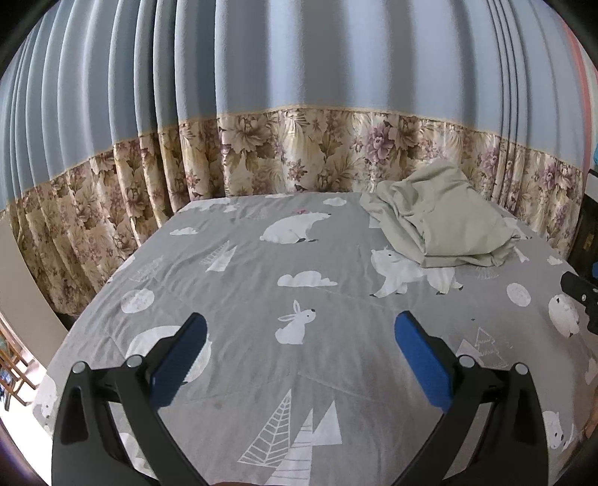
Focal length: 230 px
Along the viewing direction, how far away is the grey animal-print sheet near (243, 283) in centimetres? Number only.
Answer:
31.3
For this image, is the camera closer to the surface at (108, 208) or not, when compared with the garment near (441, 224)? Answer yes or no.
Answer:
No
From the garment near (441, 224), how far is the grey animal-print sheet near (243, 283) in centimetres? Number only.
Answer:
31.2
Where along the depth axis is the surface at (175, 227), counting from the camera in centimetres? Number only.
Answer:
49.4
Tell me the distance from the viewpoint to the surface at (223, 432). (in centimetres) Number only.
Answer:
13.9
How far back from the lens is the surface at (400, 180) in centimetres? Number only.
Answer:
72.2
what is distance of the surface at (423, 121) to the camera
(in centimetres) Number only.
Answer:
59.9
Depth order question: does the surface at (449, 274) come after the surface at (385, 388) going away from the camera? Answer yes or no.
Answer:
Yes
